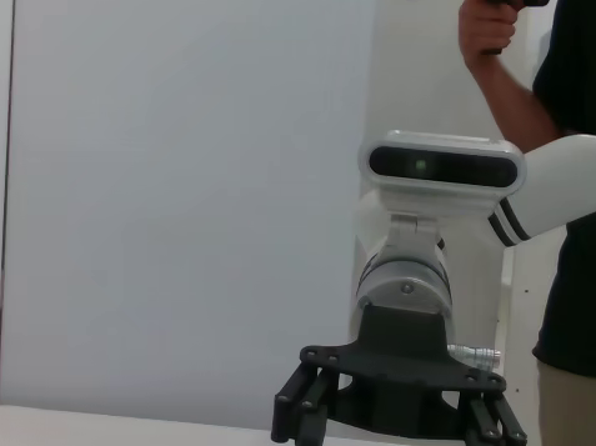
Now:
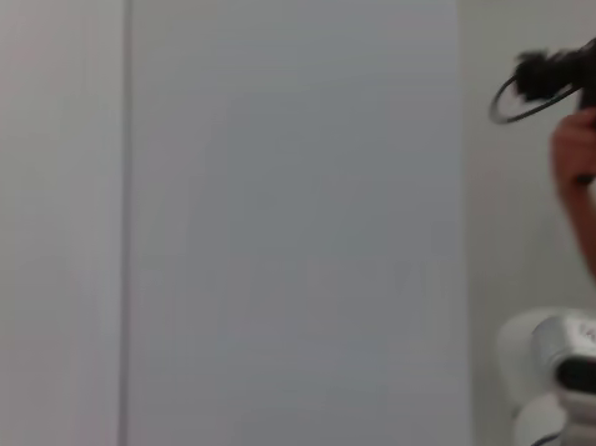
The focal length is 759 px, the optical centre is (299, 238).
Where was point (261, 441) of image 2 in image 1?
[148, 241]
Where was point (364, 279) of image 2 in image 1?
[265, 91]
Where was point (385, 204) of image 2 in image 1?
[295, 14]
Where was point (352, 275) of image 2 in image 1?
[254, 86]
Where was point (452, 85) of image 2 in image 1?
out of view
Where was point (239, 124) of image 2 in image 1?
out of view
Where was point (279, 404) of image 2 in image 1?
[168, 207]
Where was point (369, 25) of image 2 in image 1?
out of view
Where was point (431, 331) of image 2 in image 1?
[326, 151]
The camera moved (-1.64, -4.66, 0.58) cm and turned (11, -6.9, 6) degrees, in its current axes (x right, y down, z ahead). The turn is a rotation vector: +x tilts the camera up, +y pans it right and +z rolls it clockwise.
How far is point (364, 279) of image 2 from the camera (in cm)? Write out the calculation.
Match in image 1: (265, 91)
Lens distortion: small
Corrected for the turn = (265, 91) rotated by (-11, 6.9, -6) degrees = (349, 238)
Disparity in y = 238 − 279 = -41 px
Pixels from centre = 238 − 238 = 0 px
Depth = (focal length × move down − pixels from centre × move ahead) / disparity = (759 × (-4.66) − 0 × 0.58) / (-41) = (-3536.94 − 0) / (-41) = -3536.94 / (-41) = 86.3 cm
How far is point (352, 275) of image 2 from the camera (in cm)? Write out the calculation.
Match in image 1: (254, 86)
Lens distortion: small
Corrected for the turn = (254, 86) rotated by (-11, 6.9, -6) degrees = (338, 234)
Disparity in y = 234 − 275 = -41 px
Pixels from centre = 234 − 238 = -4 px
Depth = (focal length × move down − pixels from centre × move ahead) / disparity = (759 × (-4.66) − (-4) × 0.58) / (-41) = (-3536.94 − (-2.32)) / (-41) = -3534.62 / (-41) = 86.2 cm
